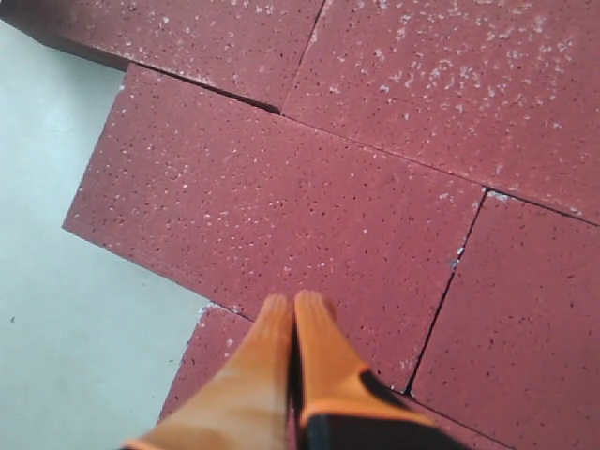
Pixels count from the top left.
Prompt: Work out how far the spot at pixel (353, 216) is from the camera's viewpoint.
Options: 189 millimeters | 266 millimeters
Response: 266 millimeters

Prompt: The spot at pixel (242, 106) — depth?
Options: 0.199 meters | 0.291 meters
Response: 0.291 meters

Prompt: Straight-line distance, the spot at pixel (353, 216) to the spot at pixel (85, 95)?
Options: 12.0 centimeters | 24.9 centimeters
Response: 24.9 centimeters

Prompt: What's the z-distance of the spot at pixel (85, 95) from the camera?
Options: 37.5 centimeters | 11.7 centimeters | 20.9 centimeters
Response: 37.5 centimeters

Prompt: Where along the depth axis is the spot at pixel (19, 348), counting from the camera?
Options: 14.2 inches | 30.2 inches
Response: 14.2 inches

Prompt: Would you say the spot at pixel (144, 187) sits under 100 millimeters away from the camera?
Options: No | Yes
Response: No

